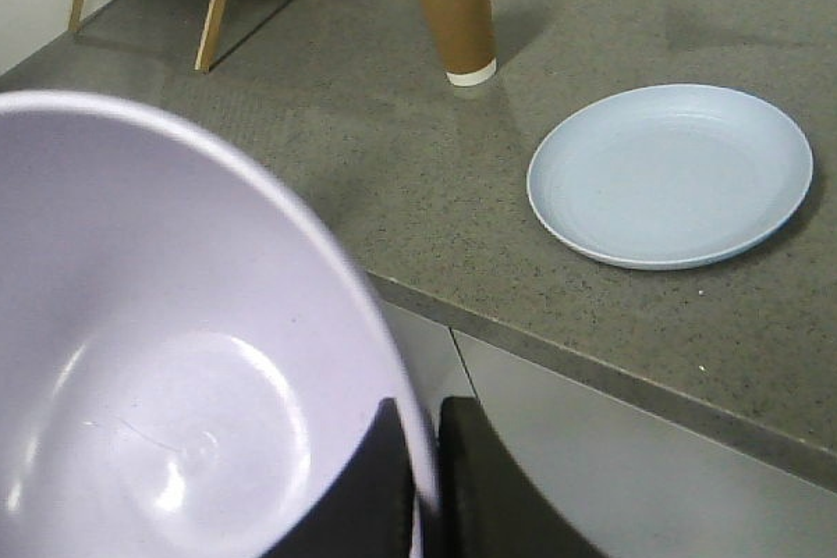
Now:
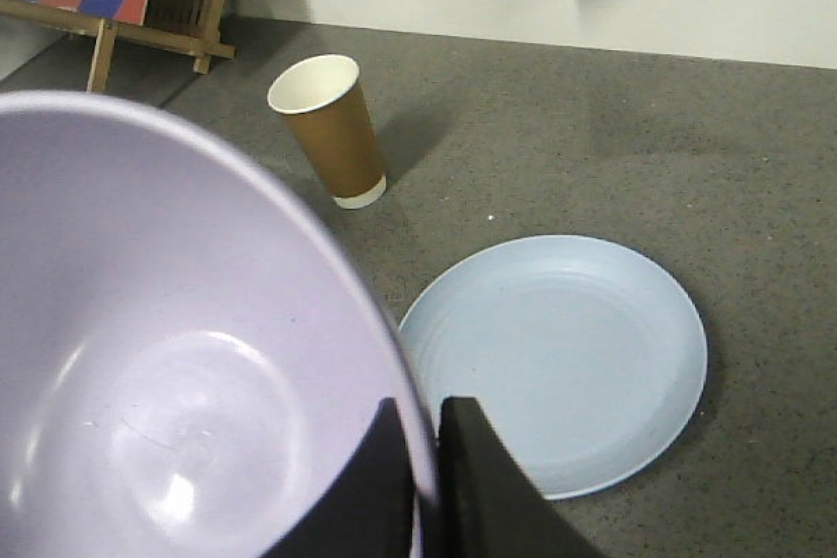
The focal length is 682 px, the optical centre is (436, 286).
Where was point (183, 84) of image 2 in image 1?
[286, 0]
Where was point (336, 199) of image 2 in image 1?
[451, 77]
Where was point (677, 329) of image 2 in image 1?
[781, 148]
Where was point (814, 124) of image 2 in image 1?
out of view
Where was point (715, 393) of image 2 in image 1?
[815, 196]
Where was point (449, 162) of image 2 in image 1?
[553, 46]
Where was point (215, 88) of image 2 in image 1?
[314, 5]
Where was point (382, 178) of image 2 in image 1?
[493, 60]
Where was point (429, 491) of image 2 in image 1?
moved
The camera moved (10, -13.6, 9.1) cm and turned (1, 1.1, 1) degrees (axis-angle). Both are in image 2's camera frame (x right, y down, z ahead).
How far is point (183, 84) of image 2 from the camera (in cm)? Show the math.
In image 1: (286, 0)
Lens distortion: small
Without the rotation = (286, 0) rotated by (-1, -1.1, -1) degrees = (268, 15)
Shift in x = 268 - 183 = 85 px
Pixels from centre = 268 - 436 = -168 px
Depth = (focal length × move right - pixels from centre × move ahead) / shift = (682 × 10 - (-168) × 9.1) / 85 = (6820 - (-1528.8)) / 85 = 8348.8 / 85 = 98.2 cm
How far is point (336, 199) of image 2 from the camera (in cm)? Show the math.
In image 1: (451, 77)
Lens distortion: small
Without the rotation = (451, 77) rotated by (-1, -1.1, -1) degrees = (434, 90)
Shift in y = 90 - 199 = -109 px
Pixels from centre = 90 - 286 = -196 px
Depth = (focal length × move down - pixels from centre × move ahead) / shift = (682 × (-13.6) - (-196) × 9.1) / (-109) = (-9275.2 - (-1783.6)) / (-109) = -7491.6 / (-109) = 68.7 cm
